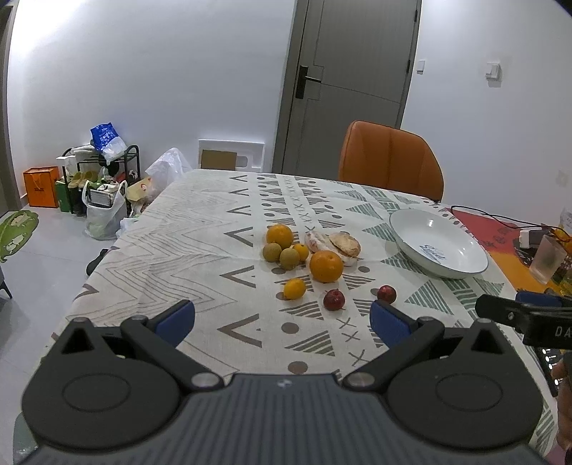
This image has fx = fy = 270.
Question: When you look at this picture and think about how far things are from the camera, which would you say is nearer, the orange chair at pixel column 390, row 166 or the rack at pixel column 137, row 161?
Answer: The orange chair

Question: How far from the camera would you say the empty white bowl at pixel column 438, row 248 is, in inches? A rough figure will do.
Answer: Approximately 18 inches

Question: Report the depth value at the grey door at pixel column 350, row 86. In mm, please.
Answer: Approximately 1581 millimeters

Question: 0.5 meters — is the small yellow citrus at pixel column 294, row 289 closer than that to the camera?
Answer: Yes

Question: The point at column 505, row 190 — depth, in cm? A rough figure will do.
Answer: Approximately 85 centimeters

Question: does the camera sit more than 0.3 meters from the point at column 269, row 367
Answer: No

